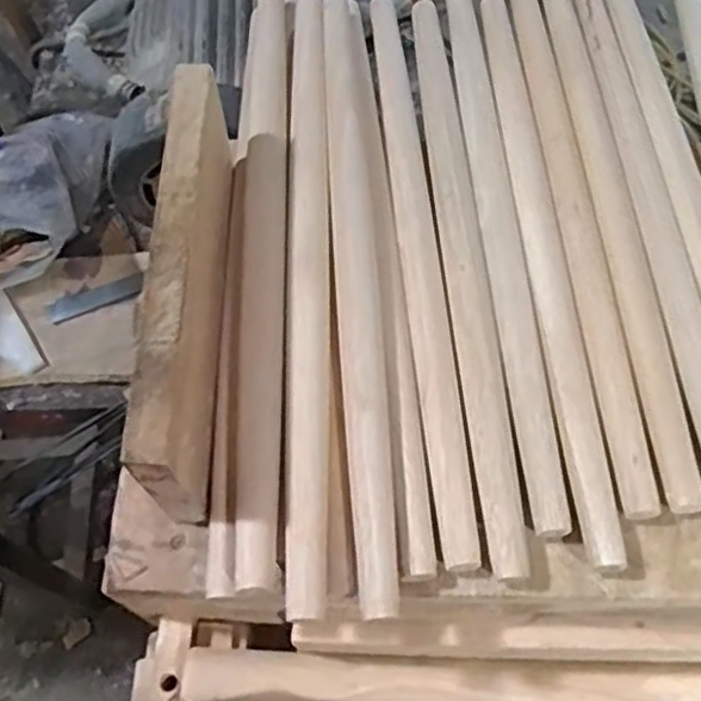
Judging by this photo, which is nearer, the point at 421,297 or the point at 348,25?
the point at 421,297

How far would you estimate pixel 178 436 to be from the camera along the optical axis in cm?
34.5

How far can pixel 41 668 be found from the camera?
1.340m

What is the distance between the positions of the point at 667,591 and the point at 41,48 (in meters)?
0.972

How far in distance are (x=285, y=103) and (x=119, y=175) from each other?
9.19 inches

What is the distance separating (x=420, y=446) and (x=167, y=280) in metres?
0.155

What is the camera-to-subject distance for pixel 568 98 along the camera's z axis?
1.728 feet

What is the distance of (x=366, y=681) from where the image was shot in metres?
0.477

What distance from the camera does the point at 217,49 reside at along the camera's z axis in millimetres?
672

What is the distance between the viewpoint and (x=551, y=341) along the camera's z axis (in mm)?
442

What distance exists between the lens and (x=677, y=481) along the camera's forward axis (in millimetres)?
409

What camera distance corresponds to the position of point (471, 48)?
0.552 metres

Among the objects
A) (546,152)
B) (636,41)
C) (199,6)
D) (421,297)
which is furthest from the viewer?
(199,6)

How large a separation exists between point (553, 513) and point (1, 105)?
80.08 inches

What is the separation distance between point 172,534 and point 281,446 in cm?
7.9

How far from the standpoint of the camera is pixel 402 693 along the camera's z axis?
1.578ft

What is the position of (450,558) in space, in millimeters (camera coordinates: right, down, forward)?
(50, 104, 393)

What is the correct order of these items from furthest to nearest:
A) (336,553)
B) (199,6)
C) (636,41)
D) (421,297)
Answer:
(199,6) → (636,41) → (421,297) → (336,553)

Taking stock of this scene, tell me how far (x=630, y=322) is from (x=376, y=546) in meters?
0.200

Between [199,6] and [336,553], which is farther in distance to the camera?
[199,6]

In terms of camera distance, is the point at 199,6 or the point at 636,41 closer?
the point at 636,41

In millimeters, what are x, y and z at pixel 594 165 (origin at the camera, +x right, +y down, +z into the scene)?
(159, -121, 499)

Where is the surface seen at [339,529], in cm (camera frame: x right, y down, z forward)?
(-0.5, 8.7, 38.3)
